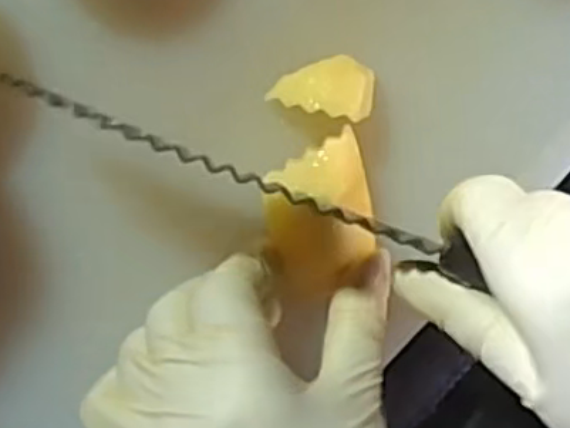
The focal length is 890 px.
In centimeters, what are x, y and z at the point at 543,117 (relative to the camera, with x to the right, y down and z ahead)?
(9.6, -3.6, 32.2)

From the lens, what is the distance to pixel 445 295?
0.260 metres

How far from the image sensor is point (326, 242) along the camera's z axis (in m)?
0.306

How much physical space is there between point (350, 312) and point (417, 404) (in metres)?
0.073

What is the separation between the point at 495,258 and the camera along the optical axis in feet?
0.779

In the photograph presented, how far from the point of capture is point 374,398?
28.5cm

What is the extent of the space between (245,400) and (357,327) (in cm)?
5.1

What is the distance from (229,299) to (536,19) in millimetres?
150

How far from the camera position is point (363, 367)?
289 mm

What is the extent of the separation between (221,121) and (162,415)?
0.105 metres

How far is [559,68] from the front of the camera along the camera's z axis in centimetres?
31.9

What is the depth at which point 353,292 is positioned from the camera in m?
0.301

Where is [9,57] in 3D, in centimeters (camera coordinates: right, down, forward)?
(-9.8, -5.6, 32.2)

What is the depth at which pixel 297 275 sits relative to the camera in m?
0.315

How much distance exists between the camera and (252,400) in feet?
0.861

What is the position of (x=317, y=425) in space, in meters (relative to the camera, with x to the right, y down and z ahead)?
(0.010, 0.061, 0.269)
